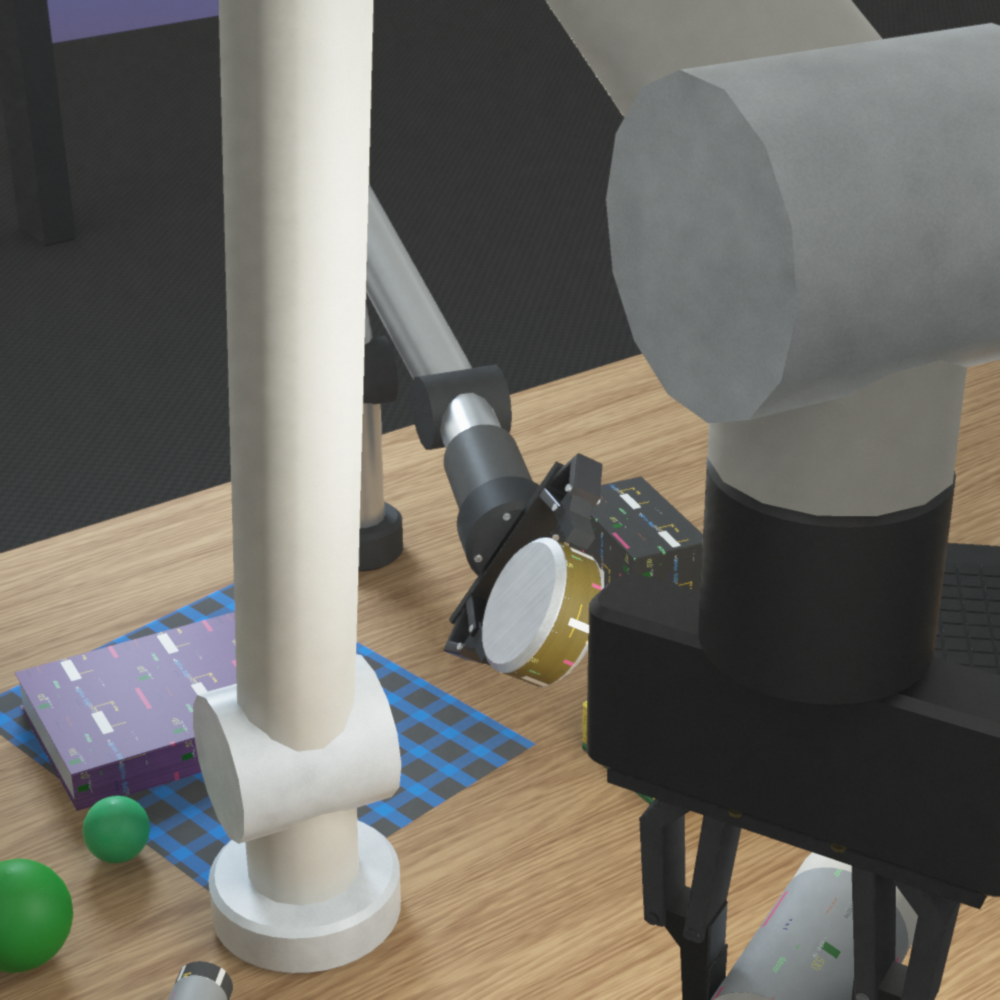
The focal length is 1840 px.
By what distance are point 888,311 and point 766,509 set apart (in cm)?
7.4

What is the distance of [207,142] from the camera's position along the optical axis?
4859 millimetres

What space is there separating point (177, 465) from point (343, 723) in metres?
2.255

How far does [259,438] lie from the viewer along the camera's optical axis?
0.926 meters

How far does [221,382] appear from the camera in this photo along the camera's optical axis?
3.556m

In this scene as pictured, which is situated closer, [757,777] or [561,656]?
[757,777]

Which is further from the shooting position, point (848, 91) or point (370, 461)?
point (370, 461)

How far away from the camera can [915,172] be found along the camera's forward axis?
0.441 meters

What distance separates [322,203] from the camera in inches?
33.33

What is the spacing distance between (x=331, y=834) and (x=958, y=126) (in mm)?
739

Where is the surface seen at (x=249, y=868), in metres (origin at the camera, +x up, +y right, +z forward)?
(-0.225, -0.153, 1.125)

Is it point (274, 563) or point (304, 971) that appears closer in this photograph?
point (274, 563)

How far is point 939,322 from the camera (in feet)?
1.498

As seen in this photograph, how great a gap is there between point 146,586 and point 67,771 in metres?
0.273

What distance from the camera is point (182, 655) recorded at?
4.451 ft

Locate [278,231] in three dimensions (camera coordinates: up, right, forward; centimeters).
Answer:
(12.4, -10.2, 85.2)

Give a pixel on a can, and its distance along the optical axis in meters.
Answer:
(541,612), 1.067 meters

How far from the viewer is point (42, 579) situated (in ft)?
4.956
